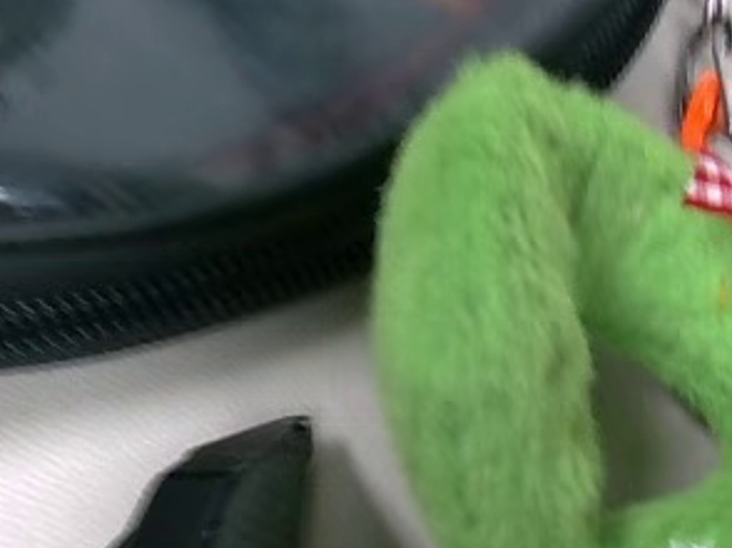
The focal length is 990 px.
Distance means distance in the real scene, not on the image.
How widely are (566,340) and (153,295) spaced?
42 millimetres

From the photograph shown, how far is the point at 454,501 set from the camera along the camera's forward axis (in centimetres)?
8.8

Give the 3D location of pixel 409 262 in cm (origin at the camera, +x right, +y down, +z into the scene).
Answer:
(0.4, -0.1, 8.9)

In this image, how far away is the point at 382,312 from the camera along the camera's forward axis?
9.1 cm

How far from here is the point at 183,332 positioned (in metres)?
0.106

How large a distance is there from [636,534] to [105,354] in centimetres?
5.8

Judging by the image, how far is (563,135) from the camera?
0.097m

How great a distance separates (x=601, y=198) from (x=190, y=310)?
4.4 cm

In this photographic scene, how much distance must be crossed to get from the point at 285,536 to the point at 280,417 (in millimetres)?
21

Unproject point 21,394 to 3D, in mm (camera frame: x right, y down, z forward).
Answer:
(-36, 13, 107)

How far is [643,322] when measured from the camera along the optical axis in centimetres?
10.3

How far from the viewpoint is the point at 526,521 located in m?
0.088

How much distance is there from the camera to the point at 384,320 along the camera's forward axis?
0.090 m

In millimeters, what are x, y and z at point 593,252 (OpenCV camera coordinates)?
(24, -2, 101)

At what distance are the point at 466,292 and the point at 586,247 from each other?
20 millimetres

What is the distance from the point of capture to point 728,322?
0.102 m

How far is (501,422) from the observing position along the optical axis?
86 millimetres

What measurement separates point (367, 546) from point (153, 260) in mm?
38
